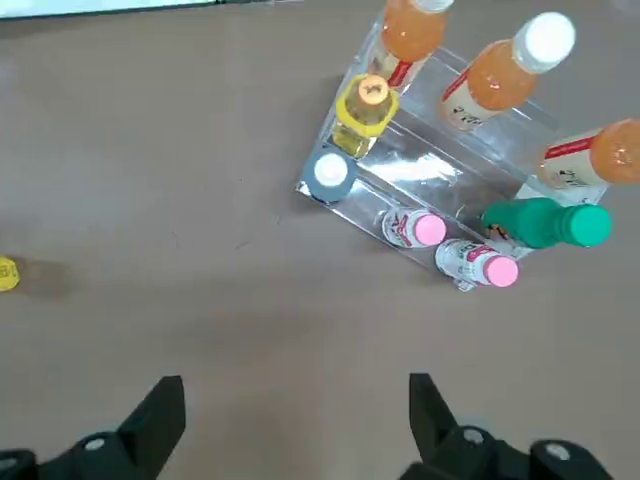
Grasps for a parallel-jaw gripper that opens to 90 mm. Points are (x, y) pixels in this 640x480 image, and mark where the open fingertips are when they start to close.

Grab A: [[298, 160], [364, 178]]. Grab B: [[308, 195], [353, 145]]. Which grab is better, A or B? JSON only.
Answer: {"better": "A", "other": "blocked"}

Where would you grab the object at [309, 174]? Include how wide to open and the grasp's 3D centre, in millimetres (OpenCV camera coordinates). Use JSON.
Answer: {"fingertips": [[299, 168], [361, 180]], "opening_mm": 80, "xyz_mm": [11, -85, 493]}

